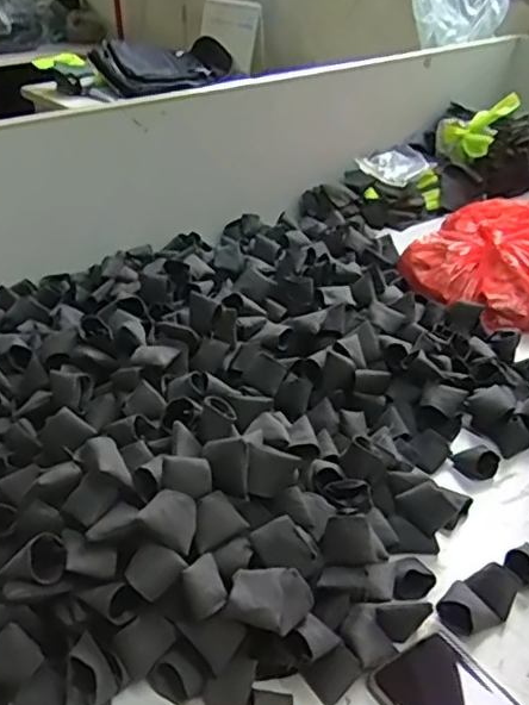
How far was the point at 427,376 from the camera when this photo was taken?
2.442 feet

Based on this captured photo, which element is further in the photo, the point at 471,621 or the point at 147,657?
the point at 471,621

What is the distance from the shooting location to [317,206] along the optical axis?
1.15 metres

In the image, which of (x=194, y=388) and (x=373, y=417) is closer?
(x=194, y=388)

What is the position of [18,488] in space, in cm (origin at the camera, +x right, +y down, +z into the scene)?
(-20.5, 11.4, 56.9)

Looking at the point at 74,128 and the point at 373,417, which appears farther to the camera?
the point at 74,128

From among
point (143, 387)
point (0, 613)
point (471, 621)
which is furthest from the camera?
point (143, 387)

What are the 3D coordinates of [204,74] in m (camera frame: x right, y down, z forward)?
(-0.176, -0.808, 2.023)

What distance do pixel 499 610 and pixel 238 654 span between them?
0.21m

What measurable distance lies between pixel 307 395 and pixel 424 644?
269mm

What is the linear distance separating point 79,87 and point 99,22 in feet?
2.54

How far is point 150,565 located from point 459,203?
100.9 cm

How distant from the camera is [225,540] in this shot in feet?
1.69

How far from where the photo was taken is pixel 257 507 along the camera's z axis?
0.54 meters

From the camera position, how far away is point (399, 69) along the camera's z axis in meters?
1.22

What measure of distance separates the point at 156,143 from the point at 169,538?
686mm

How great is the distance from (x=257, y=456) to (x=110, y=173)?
69.1cm

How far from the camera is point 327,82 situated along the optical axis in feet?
3.80

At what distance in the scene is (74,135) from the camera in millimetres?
1042

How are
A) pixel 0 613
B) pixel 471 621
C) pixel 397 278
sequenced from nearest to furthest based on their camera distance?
pixel 0 613, pixel 471 621, pixel 397 278

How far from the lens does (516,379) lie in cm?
78.3

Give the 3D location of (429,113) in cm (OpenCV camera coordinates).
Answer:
(30.2, -43.7, 128.3)

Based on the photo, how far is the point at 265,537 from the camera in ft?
1.68
